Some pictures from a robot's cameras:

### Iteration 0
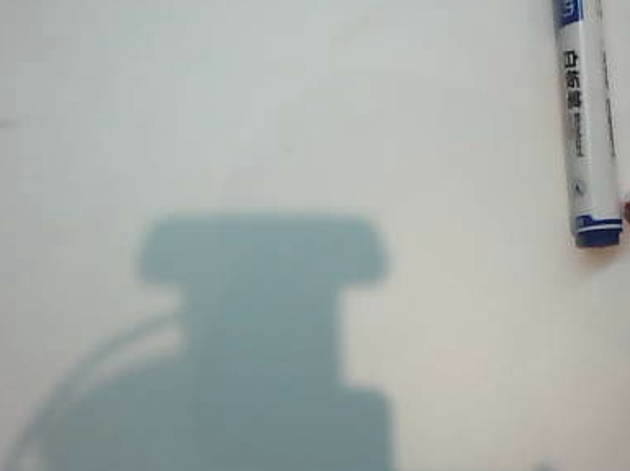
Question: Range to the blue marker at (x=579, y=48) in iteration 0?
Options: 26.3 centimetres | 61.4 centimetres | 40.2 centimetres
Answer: 26.3 centimetres


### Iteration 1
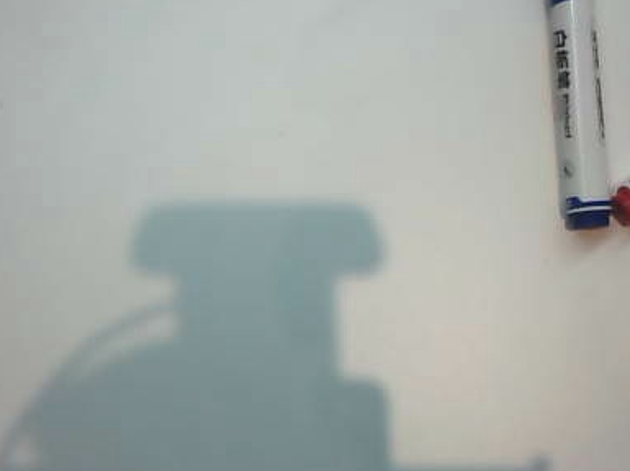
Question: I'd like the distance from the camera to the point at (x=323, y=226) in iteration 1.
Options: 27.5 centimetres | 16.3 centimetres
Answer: 27.5 centimetres

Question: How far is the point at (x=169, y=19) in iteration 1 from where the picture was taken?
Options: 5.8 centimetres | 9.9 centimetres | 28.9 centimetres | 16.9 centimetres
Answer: 28.9 centimetres


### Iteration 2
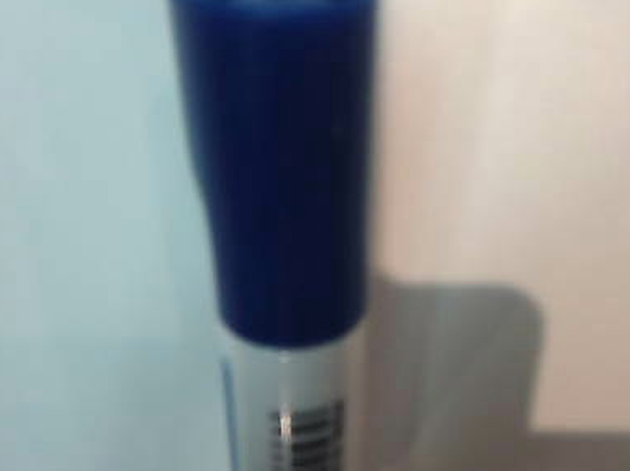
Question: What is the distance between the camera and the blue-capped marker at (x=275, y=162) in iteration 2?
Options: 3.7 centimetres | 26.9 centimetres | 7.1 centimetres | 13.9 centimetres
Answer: 7.1 centimetres

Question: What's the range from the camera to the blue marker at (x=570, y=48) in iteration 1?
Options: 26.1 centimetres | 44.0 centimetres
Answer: 26.1 centimetres

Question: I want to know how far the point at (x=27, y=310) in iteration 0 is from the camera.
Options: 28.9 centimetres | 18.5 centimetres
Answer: 28.9 centimetres

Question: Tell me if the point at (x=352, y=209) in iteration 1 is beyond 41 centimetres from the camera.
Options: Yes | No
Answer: No

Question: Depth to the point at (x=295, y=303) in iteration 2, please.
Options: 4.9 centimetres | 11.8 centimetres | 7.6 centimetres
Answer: 7.6 centimetres

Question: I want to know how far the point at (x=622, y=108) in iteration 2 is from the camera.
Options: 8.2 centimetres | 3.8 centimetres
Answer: 8.2 centimetres

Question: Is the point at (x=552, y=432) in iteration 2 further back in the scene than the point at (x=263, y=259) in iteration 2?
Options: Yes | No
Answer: Yes

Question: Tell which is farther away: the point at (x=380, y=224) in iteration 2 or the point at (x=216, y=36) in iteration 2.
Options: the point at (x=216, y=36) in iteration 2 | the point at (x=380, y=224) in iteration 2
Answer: the point at (x=380, y=224) in iteration 2

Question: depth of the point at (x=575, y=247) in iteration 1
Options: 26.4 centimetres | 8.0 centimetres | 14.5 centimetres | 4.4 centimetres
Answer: 26.4 centimetres

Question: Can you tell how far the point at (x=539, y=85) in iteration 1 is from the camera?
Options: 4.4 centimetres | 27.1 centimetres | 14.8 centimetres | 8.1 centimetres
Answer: 27.1 centimetres

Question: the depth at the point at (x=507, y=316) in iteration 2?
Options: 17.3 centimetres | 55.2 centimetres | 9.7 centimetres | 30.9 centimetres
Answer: 9.7 centimetres

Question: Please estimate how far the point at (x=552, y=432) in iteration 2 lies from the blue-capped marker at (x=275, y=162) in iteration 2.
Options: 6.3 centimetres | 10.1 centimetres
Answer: 6.3 centimetres

